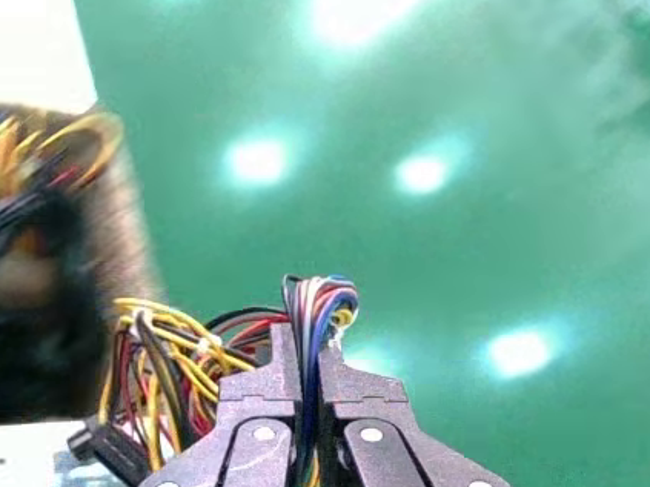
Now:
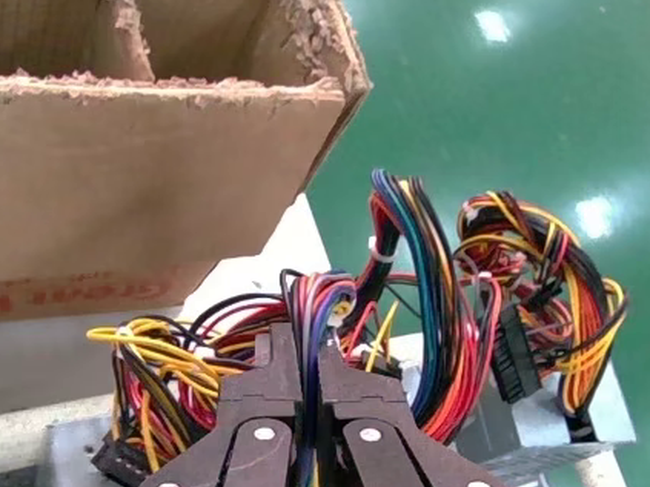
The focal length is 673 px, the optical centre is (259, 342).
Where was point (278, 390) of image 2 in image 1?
moved
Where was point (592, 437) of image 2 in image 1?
out of view
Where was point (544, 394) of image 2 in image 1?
out of view
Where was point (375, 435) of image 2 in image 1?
on the gripper
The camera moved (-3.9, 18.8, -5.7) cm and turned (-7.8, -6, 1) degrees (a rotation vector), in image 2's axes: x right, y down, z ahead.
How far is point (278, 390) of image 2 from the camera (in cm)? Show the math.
Same point in image 1: it moved, so can't triangulate
Depth by eye ≈ 13.2 cm
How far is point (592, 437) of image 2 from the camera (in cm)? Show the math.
Same point in image 1: out of view, so can't triangulate
Depth by eye ≈ 35.4 cm
